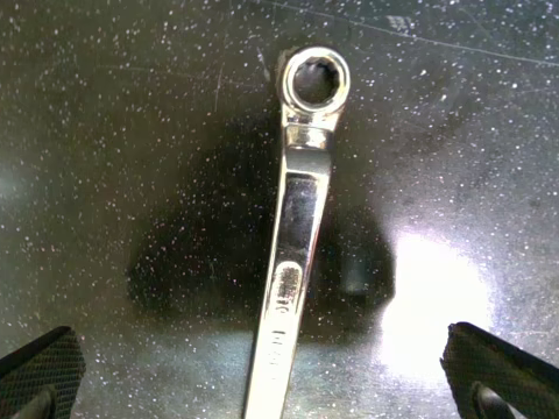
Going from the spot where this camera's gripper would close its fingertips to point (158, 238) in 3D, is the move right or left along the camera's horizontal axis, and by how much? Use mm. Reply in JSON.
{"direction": "left", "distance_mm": 30}

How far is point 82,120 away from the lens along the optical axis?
0.107 m

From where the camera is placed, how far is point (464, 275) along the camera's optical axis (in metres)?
0.120

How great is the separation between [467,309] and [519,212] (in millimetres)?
34

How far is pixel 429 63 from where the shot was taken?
114mm

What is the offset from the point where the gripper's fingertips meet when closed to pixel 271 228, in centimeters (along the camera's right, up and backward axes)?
(0.4, 3.0, -1.8)

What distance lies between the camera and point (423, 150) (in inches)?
4.64

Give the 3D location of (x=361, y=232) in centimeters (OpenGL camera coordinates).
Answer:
(2.5, -0.7, -11.7)

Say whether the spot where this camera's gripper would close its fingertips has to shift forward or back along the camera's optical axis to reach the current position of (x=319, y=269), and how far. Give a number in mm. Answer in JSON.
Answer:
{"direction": "forward", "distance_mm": 21}

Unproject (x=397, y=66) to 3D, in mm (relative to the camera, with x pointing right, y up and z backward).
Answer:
(35, 42, -114)

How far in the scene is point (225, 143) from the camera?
0.111 meters

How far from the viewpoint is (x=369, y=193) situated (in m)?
0.116

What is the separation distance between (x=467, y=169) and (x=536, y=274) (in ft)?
0.128

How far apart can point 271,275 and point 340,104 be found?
0.173 feet

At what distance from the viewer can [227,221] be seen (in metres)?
0.114

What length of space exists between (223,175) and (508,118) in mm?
87

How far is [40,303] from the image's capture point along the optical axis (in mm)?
114

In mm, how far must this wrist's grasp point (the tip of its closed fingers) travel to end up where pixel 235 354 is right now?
27

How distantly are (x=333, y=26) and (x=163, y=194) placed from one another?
69 millimetres

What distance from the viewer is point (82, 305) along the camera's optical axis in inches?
4.51

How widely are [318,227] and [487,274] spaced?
56 mm

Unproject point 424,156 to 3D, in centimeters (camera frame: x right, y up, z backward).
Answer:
(4.4, 1.6, -11.8)
